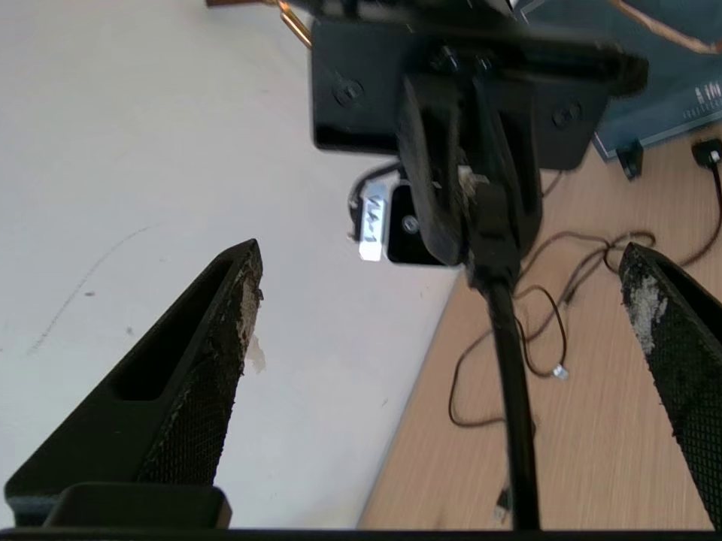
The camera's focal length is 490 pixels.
how far the spot at pixel x=149, y=409 from the spot at pixel x=85, y=128
Measure in cm.

47.1

What's the camera depth reading for the spot at pixel x=283, y=74? Measure in cm.

61.6

What is the distance between the camera and the spot at pixel x=174, y=97? Measure in cm.

51.8

Next: the spot at pixel x=345, y=413 or the spot at pixel x=134, y=250, which is closer to the camera?

spot at pixel x=134, y=250

How much distance lies between the spot at pixel x=174, y=97 and the spot at pixel x=283, y=74, point to point? Measure in cm.

15.1

Need depth of the spot at pixel x=212, y=25 from the camera. Measure in cm.

56.8

